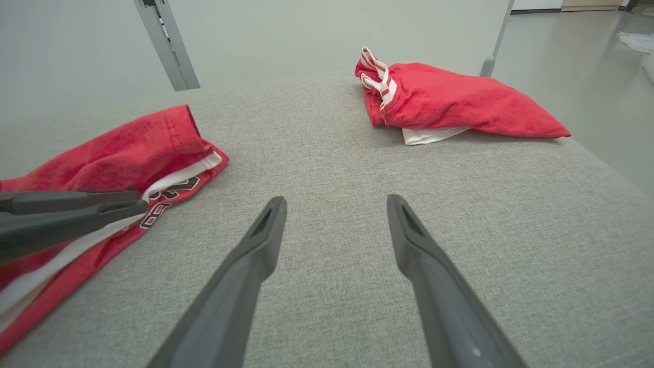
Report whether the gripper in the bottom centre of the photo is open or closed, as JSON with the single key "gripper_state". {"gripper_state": "open"}
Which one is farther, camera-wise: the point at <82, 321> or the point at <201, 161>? the point at <201, 161>
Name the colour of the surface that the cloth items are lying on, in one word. Grey
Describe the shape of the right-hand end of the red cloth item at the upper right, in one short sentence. It tapers towards a point.
